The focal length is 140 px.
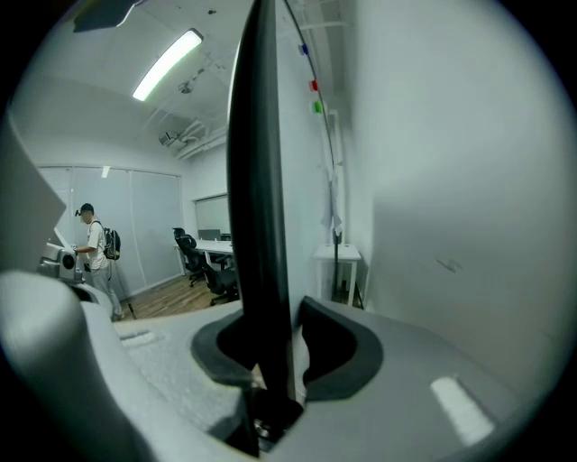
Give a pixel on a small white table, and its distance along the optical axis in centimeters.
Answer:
[347,254], 153.7 centimeters

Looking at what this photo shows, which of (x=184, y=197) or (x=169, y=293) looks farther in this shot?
(x=184, y=197)

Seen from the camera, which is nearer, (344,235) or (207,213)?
(344,235)

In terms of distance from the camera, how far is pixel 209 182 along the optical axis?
2.695 m

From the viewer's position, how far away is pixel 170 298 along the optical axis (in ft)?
5.830

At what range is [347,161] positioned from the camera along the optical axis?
1859 mm

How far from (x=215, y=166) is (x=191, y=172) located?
2.951 feet

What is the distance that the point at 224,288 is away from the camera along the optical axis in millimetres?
1530

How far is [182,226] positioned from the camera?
8.897ft

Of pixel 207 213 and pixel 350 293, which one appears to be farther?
pixel 207 213

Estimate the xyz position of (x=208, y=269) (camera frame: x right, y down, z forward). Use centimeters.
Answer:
(-97.2, 47.5, 144.5)

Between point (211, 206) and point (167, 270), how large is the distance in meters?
1.754

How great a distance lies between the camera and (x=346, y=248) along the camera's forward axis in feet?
5.794

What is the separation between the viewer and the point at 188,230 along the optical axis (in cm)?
285.5

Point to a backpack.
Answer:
[113, 244]

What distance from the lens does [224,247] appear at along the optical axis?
7.078ft

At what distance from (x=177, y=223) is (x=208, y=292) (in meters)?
1.792

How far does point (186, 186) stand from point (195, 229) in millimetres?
1090

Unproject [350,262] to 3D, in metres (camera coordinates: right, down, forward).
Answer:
(0.658, 0.359, 1.404)
